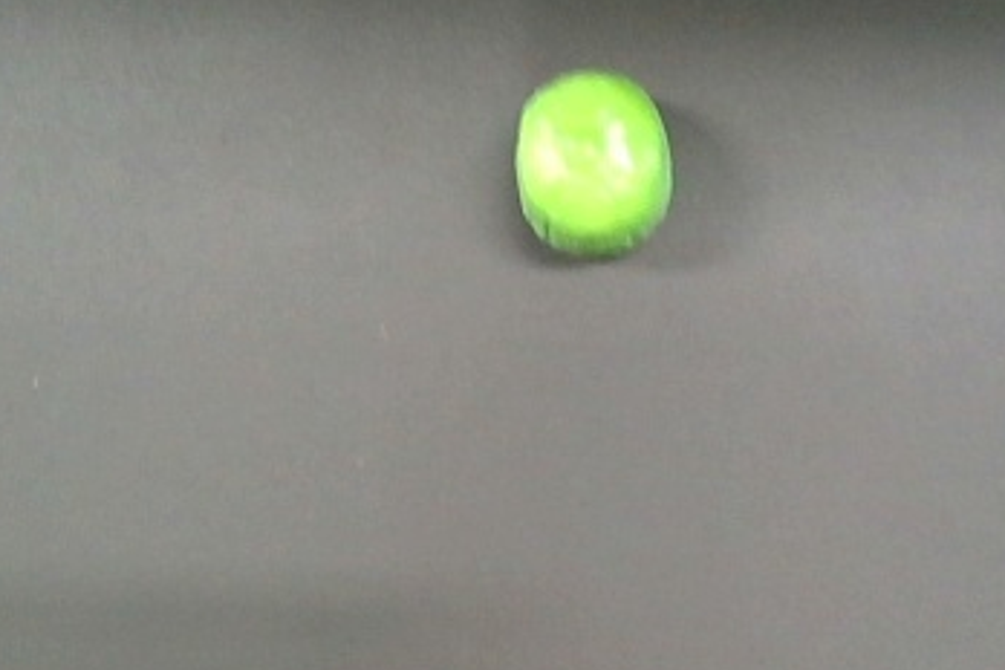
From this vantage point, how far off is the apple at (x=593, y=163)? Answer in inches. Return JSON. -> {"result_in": 17.8}
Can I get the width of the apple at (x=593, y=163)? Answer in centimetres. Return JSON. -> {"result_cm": 6.5}
